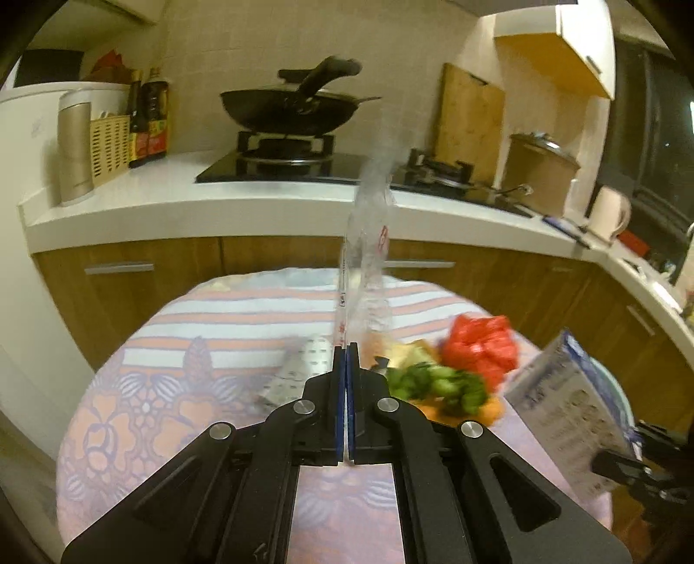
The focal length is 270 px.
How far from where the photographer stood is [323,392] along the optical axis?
8.9cm

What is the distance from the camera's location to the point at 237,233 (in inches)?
12.45

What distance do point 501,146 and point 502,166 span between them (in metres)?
0.09

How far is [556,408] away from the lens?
0.353 ft

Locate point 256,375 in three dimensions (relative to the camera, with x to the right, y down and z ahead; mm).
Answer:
(-81, 79, 220)

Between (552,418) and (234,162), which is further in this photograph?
(234,162)

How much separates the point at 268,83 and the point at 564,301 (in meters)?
1.19

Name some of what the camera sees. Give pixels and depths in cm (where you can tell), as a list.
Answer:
- counter (182, 203): 27.1 cm
- green vegetable scraps (434, 384): 19.5 cm
- clear crinkled plastic wrapper (368, 242)

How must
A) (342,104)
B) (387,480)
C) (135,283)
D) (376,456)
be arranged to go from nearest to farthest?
(376,456)
(387,480)
(135,283)
(342,104)

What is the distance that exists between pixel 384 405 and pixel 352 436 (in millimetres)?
14

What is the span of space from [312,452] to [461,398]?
0.15m

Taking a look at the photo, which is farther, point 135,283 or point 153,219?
point 135,283

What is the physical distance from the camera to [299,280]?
34.3 centimetres

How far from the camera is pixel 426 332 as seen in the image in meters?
0.30

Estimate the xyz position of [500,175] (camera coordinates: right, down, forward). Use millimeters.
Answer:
(646, -471, 914)

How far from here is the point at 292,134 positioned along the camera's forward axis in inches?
18.79

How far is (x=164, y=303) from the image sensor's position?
0.35 m

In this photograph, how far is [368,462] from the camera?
0.218 feet
